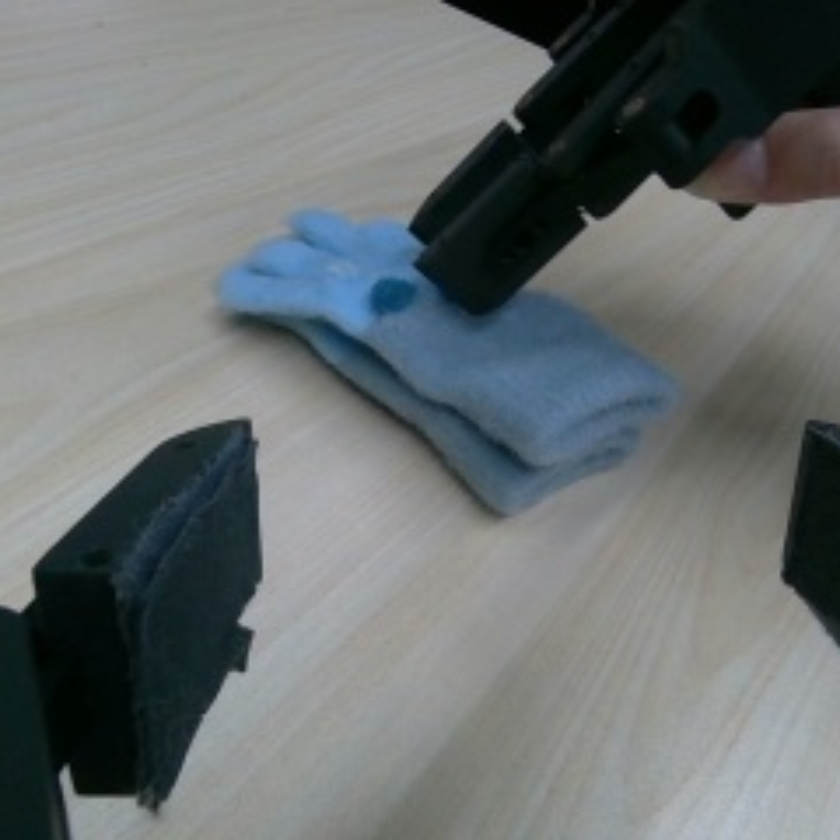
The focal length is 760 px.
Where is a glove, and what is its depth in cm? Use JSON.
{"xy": [488, 372], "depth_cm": 19.6}
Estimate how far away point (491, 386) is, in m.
0.192
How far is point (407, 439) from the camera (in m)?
0.212
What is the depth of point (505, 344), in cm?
20.7
